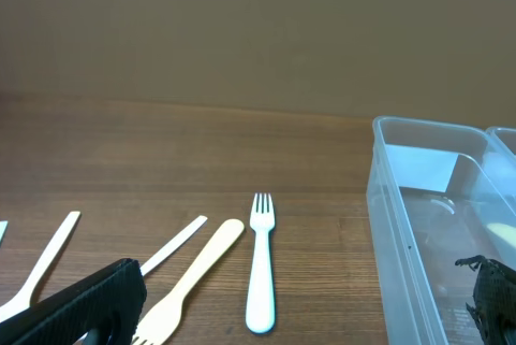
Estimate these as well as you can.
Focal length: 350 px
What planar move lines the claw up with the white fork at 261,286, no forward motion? 4.2 centimeters left; 15.7 centimeters down
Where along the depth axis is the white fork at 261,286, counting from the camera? around 29.2 centimeters
